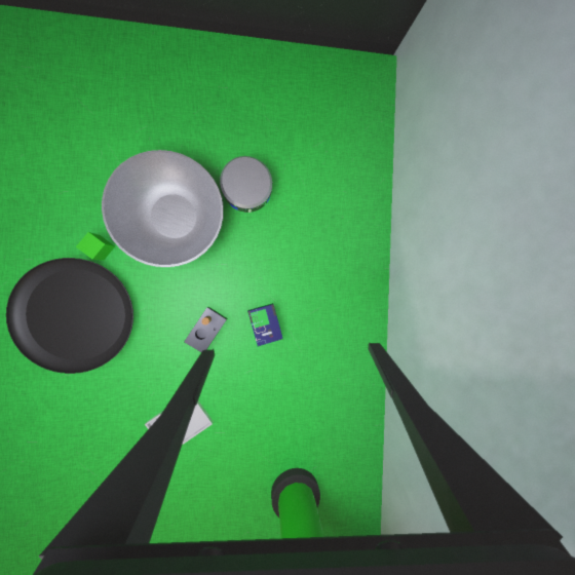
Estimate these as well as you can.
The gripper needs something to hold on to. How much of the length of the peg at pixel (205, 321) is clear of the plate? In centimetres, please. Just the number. 2.3
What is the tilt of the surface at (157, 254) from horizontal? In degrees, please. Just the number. 50
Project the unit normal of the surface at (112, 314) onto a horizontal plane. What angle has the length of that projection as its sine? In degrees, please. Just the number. 0
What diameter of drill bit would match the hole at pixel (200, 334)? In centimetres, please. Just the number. 2.0
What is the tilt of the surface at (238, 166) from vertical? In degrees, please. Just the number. 90
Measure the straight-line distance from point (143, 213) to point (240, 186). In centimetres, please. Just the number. 17.0
